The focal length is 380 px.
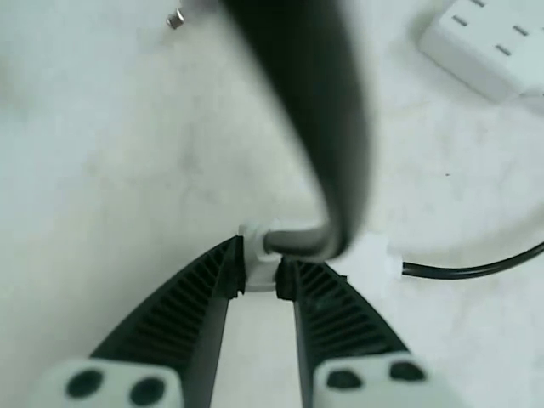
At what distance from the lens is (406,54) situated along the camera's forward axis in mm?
185

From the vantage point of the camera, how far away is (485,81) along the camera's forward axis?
0.17 m

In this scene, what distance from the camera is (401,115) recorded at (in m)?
0.18

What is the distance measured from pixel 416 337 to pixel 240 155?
111mm

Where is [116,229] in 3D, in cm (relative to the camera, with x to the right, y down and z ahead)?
(-7.5, 1.2, 17.6)

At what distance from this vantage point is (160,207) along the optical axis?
0.580 ft

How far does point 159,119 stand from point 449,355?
16.7cm

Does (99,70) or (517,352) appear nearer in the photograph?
(517,352)

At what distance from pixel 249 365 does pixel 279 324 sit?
2.1 centimetres

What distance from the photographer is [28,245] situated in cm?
17.7

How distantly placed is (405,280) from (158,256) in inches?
4.29

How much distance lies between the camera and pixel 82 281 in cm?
17.2

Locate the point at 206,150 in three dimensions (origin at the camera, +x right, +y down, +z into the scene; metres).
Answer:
(-0.035, -0.025, 0.181)

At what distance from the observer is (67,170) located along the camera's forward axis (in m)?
0.18

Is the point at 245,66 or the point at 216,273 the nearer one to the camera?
the point at 216,273

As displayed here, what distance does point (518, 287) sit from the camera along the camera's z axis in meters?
0.16

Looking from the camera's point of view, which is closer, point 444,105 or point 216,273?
point 216,273
